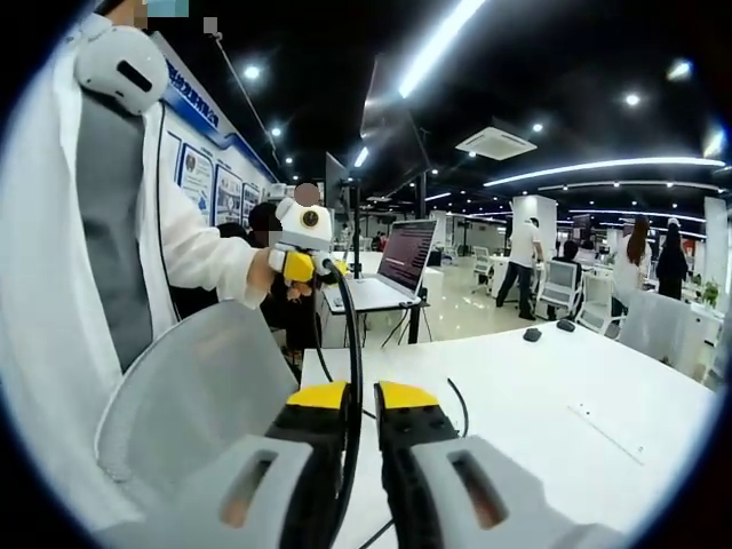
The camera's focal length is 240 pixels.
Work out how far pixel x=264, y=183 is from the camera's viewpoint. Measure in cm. 417.3 centimetres.
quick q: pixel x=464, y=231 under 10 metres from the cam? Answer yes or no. Yes.
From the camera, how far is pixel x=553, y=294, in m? 2.146 metres.
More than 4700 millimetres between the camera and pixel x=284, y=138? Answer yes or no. No.
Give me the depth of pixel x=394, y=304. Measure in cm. 66.5 centimetres.
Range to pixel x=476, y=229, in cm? 547.1 centimetres.
